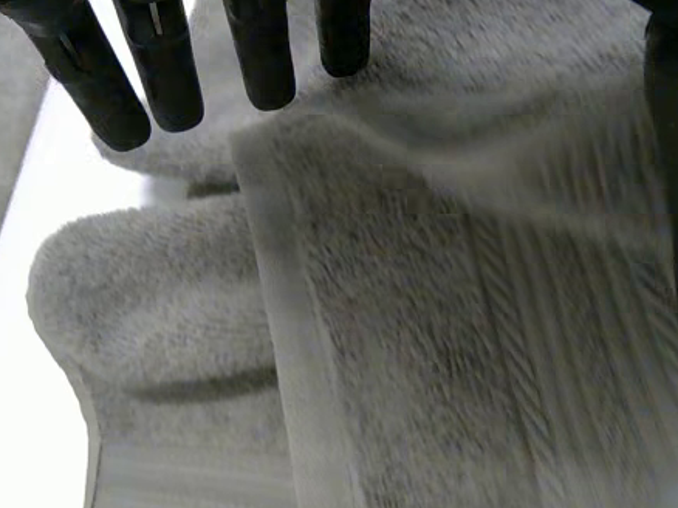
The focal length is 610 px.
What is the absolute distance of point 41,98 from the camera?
63.4 centimetres

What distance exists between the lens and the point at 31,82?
630 mm

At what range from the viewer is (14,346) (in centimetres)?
46.7

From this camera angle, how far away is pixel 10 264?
53.1 centimetres

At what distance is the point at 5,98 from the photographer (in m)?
0.609
